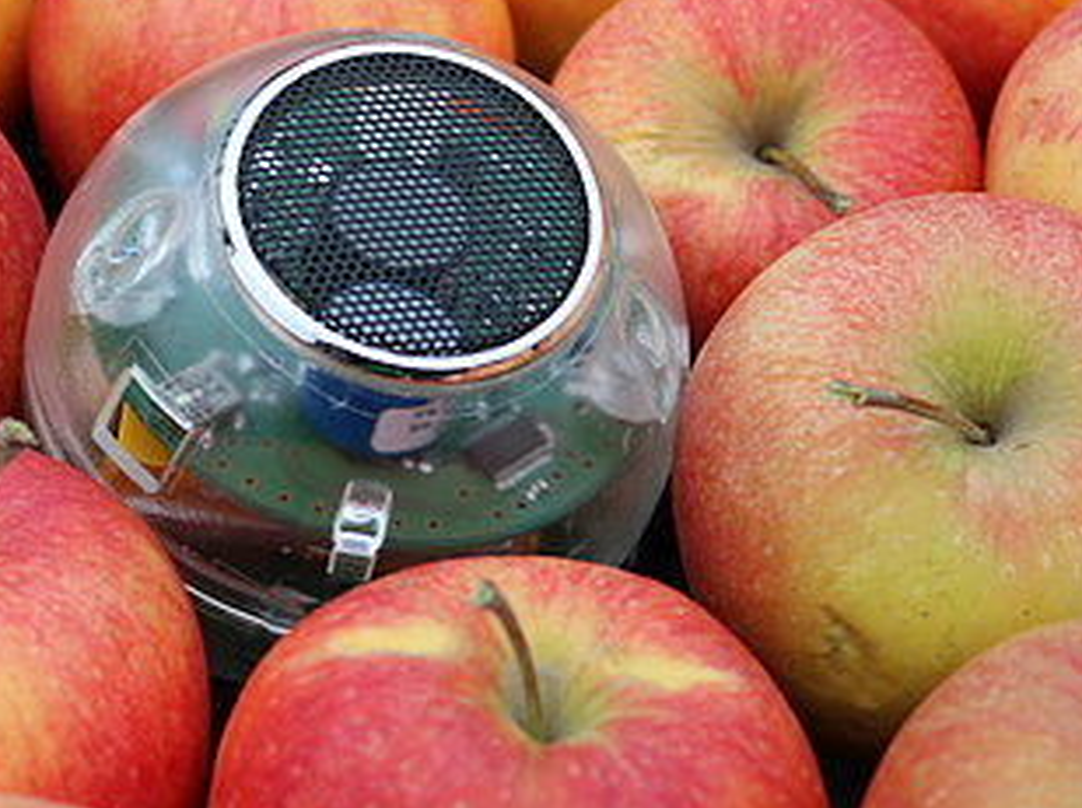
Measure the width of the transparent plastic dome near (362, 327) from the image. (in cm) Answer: around 8.0 centimeters
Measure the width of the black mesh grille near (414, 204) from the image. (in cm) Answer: around 4.4 centimeters
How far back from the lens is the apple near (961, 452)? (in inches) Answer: around 18.1 inches
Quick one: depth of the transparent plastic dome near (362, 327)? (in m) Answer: around 0.448 meters
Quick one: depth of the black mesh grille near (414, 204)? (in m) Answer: around 0.459 meters
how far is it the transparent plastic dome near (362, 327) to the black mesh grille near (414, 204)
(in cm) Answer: around 1.9 centimeters
